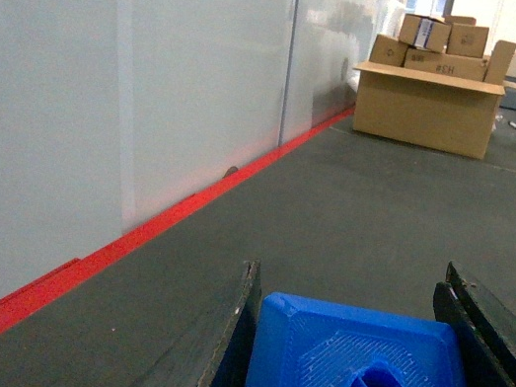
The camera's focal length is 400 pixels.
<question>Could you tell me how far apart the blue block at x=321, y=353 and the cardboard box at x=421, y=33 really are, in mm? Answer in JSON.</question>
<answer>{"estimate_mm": 1372}</answer>
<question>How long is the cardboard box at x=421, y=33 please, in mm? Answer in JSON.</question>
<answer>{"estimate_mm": 155}</answer>
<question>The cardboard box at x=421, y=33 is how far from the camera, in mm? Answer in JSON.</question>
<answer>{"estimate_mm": 1296}</answer>
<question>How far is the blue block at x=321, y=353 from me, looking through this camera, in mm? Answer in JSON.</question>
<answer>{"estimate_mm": 70}</answer>
